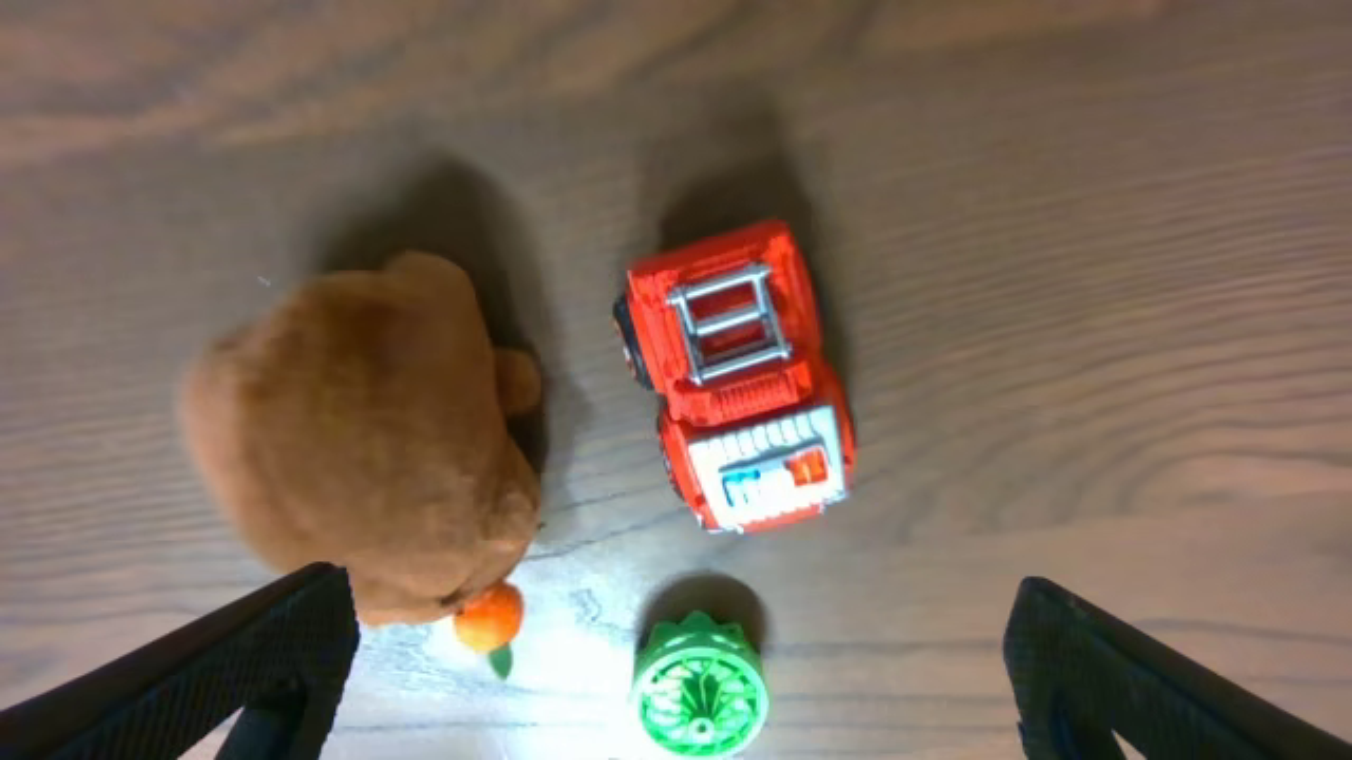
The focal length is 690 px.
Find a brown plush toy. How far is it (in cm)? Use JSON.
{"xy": [353, 400], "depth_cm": 17.1}
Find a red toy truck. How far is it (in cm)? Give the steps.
Location: (715, 307)
Endpoints: (662, 408), (823, 357)
Apparent size = √((823 − 662)² + (408 − 357)²) = 169 px
Actual size ≈ 4.8 cm
Distance = focal length × actual size / apparent size = 690 × 4.8 / 169 = 19.6 cm
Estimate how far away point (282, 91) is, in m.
0.223
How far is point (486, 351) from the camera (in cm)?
21.8
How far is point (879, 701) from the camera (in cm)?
28.1
